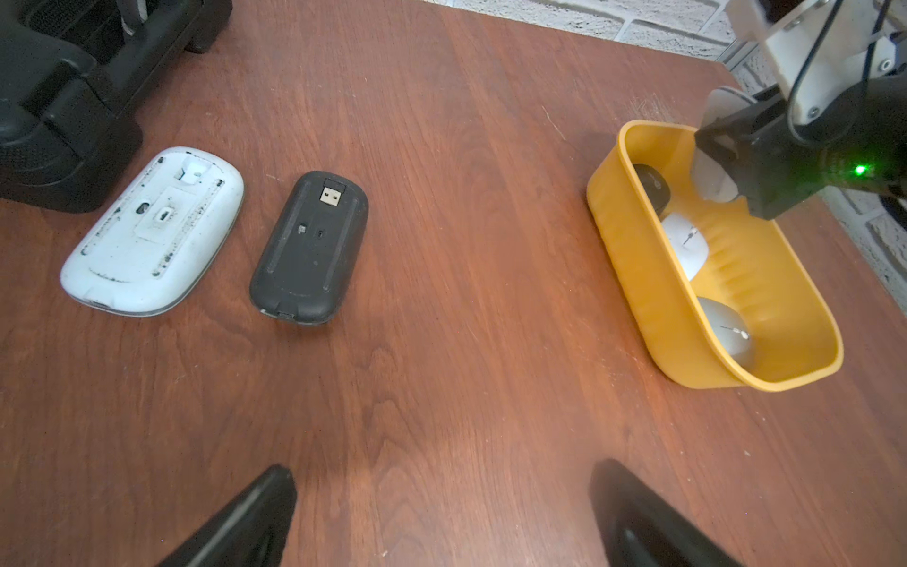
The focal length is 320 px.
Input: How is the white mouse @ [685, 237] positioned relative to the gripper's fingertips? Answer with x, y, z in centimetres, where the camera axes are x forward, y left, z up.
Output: 23.5, -24.7, 10.1
